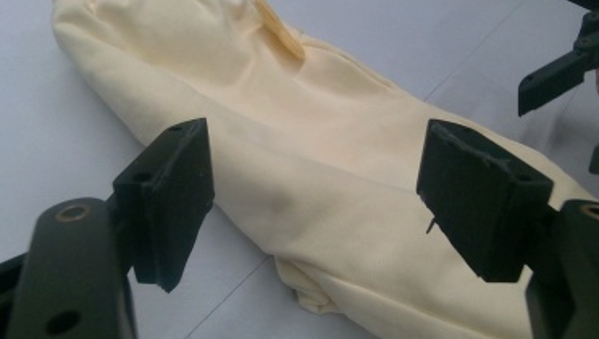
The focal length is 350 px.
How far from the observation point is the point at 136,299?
0.16 m

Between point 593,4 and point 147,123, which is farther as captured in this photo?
point 593,4

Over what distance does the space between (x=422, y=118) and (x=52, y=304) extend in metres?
0.22

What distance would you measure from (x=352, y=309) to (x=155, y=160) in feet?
0.37

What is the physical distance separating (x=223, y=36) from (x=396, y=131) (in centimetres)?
12.3

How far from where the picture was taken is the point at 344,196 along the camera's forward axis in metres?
0.17

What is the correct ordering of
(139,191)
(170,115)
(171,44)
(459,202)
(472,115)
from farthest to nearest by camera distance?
(472,115) > (171,44) > (170,115) > (459,202) > (139,191)

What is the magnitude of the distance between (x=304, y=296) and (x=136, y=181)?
11.8cm

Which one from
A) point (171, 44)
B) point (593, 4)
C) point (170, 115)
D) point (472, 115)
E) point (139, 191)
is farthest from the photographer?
point (593, 4)

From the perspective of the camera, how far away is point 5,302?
62mm

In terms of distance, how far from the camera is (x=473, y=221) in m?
0.09

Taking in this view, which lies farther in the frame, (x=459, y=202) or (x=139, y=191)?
(x=459, y=202)

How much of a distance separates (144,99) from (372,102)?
0.14 metres

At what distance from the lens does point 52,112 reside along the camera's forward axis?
206 mm

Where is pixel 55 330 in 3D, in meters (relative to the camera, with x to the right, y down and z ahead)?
(-0.035, 0.023, 0.049)

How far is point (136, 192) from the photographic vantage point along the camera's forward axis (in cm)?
7.2

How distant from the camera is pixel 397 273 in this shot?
156 millimetres

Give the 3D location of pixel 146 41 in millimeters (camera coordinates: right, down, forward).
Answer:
(-89, -75, 203)

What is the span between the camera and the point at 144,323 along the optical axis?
0.497 feet

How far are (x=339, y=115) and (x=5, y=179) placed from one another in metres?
0.19

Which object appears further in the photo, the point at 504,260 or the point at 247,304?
the point at 247,304

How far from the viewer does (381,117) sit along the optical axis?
224 mm

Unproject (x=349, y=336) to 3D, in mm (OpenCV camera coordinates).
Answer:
(24, 79, 165)
